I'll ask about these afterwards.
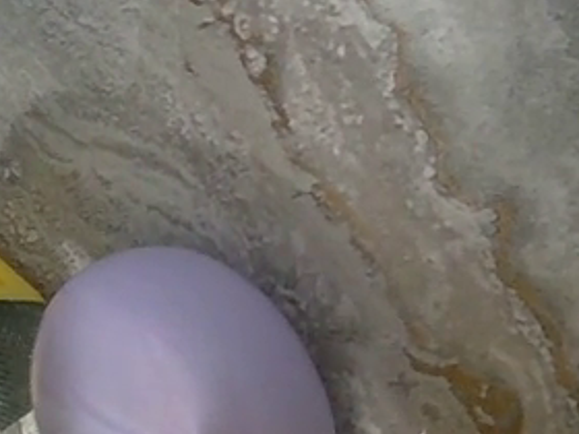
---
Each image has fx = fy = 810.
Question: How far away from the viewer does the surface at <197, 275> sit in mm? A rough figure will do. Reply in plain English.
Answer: About 103 mm from the camera.

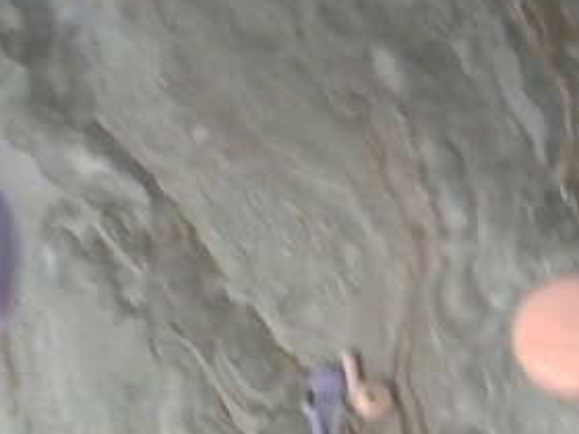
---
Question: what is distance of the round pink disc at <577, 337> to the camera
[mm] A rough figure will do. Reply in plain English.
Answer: It's 313 mm away.

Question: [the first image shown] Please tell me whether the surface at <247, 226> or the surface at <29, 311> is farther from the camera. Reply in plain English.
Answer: The surface at <29, 311>, I'd say.

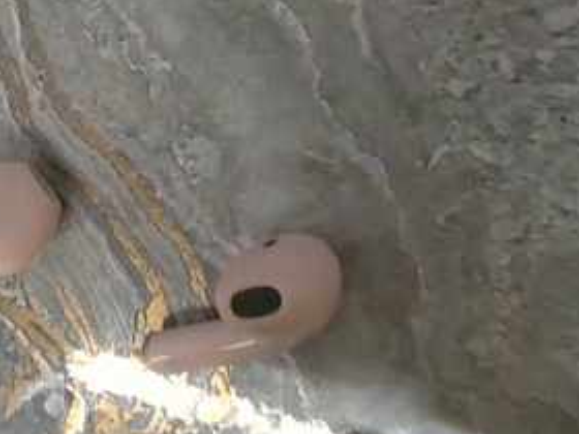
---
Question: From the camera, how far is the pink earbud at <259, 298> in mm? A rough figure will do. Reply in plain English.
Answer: Around 94 mm.

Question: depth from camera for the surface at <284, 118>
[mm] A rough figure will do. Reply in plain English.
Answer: I'd say 104 mm.

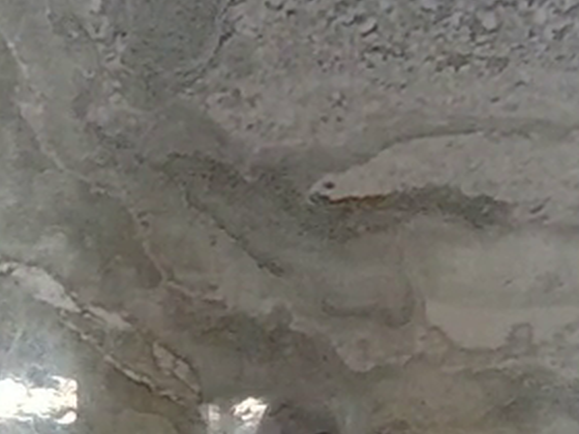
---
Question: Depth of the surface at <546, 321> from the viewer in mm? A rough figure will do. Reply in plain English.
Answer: Maybe 96 mm.

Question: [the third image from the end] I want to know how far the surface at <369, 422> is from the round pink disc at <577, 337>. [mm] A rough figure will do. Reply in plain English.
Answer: Looks like 97 mm.

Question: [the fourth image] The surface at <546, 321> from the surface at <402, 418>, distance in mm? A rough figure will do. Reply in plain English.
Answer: Roughly 21 mm.

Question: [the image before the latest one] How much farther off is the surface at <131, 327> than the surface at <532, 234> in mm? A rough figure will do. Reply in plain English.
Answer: That's about 20 mm.

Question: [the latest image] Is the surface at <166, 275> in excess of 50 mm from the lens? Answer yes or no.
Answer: Yes.

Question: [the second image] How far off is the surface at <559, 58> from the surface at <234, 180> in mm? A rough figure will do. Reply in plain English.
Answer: Somewhere around 177 mm.

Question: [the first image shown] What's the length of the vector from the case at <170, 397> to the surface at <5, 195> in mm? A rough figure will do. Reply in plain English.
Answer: It comes to 69 mm.

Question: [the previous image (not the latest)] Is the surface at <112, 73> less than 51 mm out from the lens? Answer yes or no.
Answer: No.

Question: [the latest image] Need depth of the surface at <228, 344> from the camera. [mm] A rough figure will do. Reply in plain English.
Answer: It's roughly 98 mm from the lens.

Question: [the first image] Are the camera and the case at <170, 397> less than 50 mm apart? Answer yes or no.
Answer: No.

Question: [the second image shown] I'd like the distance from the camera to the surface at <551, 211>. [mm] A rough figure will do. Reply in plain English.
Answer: It's roughly 359 mm from the lens.

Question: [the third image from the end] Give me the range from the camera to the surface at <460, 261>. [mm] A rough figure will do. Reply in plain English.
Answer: Estimated at 368 mm.

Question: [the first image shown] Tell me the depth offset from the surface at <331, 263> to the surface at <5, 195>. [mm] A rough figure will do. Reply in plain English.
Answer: 46 mm farther.

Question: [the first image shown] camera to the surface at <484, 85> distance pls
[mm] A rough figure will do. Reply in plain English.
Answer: The camera is 83 mm from the surface at <484, 85>.

